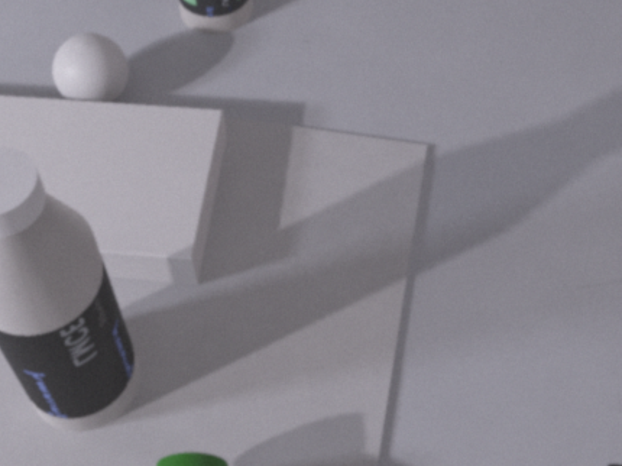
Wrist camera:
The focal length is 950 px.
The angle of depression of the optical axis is 56 deg.
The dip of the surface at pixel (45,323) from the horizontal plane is 90 deg.
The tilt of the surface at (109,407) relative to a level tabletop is 90 deg.
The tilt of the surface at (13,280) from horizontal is 67 deg.
